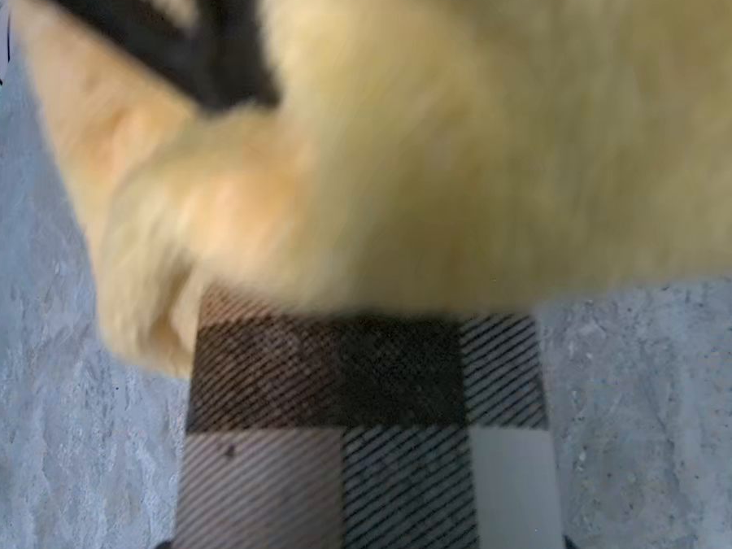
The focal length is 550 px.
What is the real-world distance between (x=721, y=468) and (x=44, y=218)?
0.479 m

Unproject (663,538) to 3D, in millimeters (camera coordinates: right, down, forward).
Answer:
(92, 76, 173)

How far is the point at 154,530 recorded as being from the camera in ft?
1.098

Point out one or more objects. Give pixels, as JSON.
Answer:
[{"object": "brown checked fabric case", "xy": [361, 429]}]

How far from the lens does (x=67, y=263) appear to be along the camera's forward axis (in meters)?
0.422

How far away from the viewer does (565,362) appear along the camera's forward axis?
7.56 inches

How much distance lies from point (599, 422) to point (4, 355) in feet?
1.632

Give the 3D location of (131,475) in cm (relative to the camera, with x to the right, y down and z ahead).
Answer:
(-15.1, 12.0, 35.5)

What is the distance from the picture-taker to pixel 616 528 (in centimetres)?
18.0

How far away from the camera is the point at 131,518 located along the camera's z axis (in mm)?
353

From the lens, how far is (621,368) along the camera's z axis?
181mm

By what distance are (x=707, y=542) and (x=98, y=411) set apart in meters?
0.359

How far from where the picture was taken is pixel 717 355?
166 millimetres

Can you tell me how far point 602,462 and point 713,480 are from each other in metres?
0.031

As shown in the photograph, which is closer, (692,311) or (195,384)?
(195,384)

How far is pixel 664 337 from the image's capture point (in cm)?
17.4
